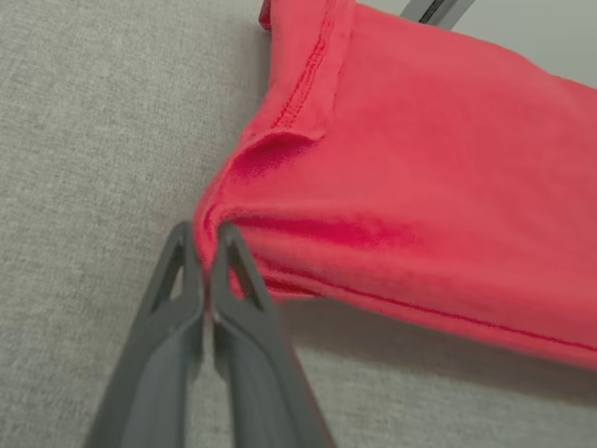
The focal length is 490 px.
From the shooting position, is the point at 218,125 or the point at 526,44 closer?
the point at 218,125

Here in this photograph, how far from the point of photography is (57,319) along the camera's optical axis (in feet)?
0.396

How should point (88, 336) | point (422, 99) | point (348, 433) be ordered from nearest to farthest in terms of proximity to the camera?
point (88, 336) < point (348, 433) < point (422, 99)

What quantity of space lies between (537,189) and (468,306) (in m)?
0.080

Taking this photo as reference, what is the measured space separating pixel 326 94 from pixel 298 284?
8.3 cm

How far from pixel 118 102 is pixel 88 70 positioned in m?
0.021

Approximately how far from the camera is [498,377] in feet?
0.593

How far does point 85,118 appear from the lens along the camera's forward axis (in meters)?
0.164

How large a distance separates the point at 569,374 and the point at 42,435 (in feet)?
0.602

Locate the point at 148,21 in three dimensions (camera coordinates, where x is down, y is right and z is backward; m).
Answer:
(-0.099, -0.072, -0.223)

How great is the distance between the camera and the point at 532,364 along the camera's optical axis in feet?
0.630

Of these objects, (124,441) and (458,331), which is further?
(458,331)

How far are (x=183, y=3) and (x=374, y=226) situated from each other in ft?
0.563

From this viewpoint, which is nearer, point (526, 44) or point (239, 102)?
point (239, 102)

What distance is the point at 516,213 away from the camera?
206 millimetres

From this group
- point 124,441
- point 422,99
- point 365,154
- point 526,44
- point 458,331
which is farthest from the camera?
point 526,44

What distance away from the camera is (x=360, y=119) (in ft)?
0.642

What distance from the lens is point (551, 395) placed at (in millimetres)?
188

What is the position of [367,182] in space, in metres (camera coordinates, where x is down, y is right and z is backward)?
(-0.015, 0.024, -0.181)

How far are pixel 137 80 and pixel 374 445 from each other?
0.514ft

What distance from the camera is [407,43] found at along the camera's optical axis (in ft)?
0.726

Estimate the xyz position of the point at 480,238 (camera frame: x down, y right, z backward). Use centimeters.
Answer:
(0.5, 6.4, -18.5)

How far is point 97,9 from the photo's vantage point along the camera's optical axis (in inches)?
8.32
